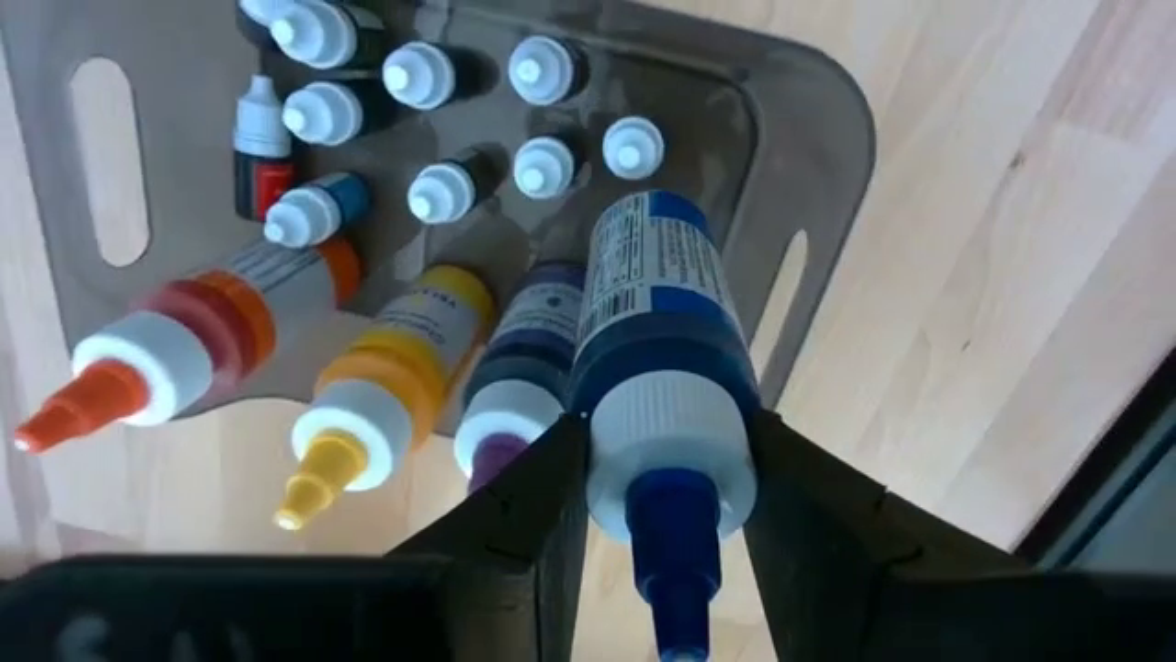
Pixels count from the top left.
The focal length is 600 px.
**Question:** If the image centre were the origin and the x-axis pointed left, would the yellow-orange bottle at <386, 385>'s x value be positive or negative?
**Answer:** positive

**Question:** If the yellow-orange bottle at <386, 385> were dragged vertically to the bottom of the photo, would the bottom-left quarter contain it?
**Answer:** yes

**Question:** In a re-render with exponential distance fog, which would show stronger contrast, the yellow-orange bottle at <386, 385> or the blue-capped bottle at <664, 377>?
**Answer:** the blue-capped bottle

